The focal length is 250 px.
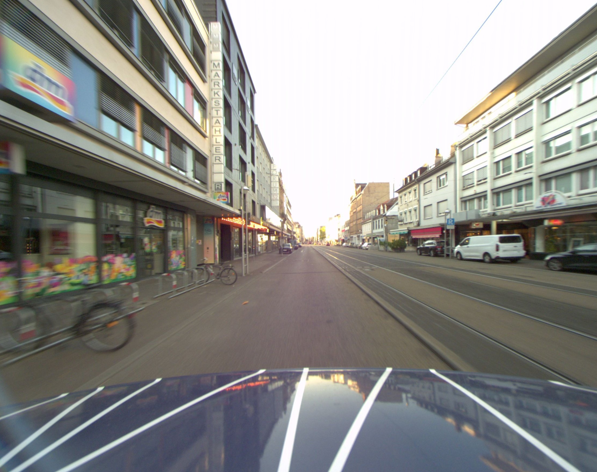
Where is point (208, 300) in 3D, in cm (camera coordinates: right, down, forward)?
(-273, 196, 747)

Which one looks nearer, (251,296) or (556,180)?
(251,296)

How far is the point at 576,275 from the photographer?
10969 millimetres

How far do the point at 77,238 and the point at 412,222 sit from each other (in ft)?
130

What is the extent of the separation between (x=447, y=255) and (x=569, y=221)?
9908 millimetres

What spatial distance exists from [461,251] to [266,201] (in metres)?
27.7

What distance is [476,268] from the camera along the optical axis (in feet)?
46.1

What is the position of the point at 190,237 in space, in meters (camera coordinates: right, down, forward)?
(-6.01, 0.09, 13.87)

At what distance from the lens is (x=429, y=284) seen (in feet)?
28.0

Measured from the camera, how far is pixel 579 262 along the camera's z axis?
420 inches

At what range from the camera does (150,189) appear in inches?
328

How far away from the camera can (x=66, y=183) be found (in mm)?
6773

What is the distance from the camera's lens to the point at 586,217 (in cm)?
1389

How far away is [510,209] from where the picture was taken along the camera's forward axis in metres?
19.7

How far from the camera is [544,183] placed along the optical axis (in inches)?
676

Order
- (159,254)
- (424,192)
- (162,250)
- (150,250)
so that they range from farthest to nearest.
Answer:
(424,192), (159,254), (162,250), (150,250)

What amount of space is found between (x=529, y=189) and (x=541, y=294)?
1672 centimetres

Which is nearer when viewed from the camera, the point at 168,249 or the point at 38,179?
the point at 38,179

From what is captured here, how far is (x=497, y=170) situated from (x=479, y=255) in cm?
973

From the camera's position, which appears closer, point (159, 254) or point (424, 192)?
point (159, 254)

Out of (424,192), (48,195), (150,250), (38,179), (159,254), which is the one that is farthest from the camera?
(424,192)

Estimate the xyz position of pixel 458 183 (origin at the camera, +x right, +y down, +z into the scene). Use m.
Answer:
(17.52, -5.69, 26.51)

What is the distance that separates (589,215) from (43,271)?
24.5 meters
